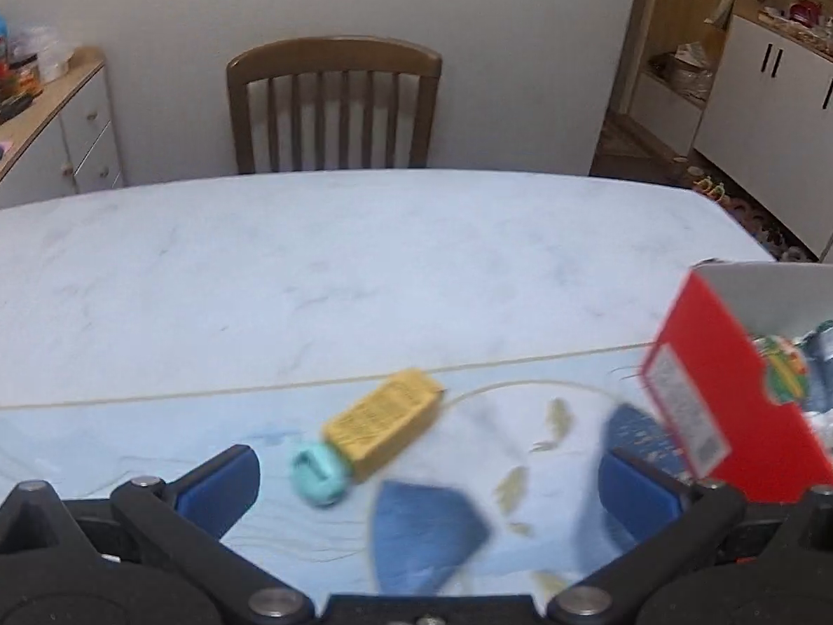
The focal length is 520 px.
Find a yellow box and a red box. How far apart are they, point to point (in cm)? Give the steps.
Yellow box: pixel (382, 422), depth ≈ 30.7 cm
Red box: pixel (706, 375), depth ≈ 31.9 cm
Gap in the image plane ≈ 21.6 cm
Depth gap = 31.9 − 30.7 = 1.2 cm
Distance = √(gap in the image plane² + depth gap²) = √(21.6² + 1.2²) = 21.6 cm
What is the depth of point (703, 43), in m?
2.29
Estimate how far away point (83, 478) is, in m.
0.28
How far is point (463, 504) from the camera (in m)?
0.31
